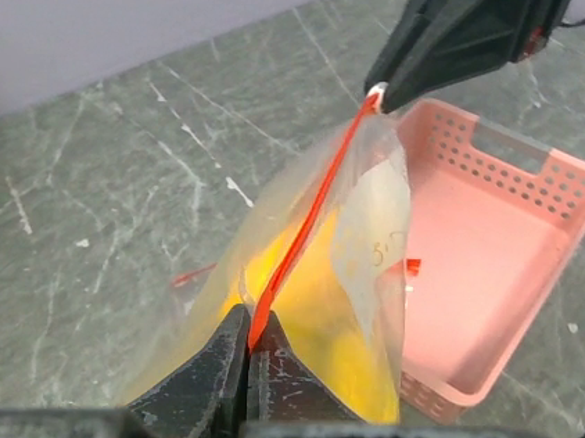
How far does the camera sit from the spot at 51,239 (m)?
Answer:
0.58 metres
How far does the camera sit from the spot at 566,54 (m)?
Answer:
0.80 metres
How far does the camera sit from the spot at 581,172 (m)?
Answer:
0.53 metres
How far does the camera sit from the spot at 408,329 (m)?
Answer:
0.51 metres
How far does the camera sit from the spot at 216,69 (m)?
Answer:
0.78 metres
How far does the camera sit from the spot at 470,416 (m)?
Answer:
0.45 metres
